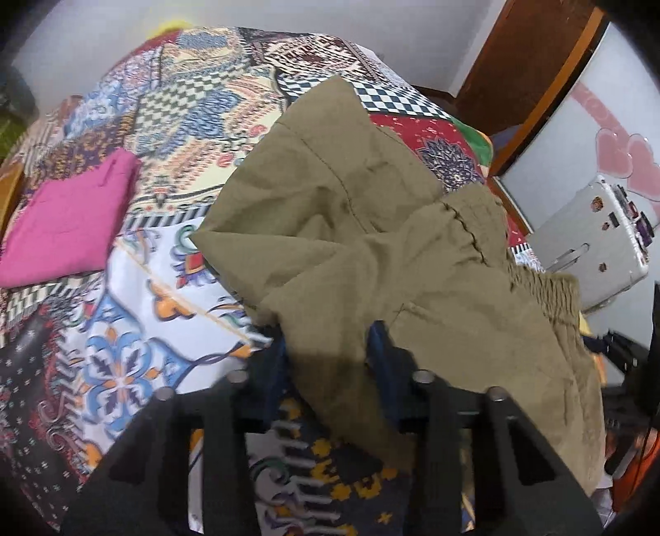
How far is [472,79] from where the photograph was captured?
140.2cm

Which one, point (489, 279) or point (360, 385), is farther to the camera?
point (489, 279)

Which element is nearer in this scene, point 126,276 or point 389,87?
point 126,276

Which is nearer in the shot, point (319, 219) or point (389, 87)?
point (319, 219)

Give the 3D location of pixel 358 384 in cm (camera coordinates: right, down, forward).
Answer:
(1.3, 5.6, 11.0)

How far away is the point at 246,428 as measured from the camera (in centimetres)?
6.4

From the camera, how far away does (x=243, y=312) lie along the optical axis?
140 mm

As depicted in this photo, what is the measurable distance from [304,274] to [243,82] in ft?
0.786

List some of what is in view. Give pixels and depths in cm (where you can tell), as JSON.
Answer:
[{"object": "folded pink garment", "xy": [69, 218]}, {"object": "patterned bedspread", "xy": [136, 288], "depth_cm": 13.0}]

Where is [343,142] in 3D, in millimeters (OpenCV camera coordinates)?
(8, -86, 162)

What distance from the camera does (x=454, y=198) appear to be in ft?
0.589

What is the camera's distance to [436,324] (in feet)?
0.463

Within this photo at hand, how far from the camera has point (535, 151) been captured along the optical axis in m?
0.829

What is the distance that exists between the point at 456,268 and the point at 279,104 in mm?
219

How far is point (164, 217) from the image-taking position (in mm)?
152

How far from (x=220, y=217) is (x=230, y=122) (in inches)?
4.69

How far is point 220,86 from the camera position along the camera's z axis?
8.12 inches

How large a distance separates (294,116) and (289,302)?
126 mm
